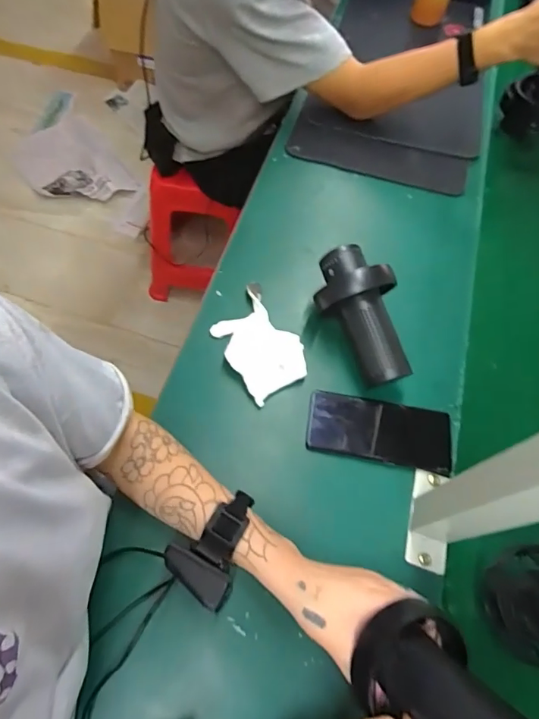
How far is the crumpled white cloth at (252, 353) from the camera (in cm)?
57.8
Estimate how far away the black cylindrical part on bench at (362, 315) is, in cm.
56.5
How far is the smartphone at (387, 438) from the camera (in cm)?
53.0
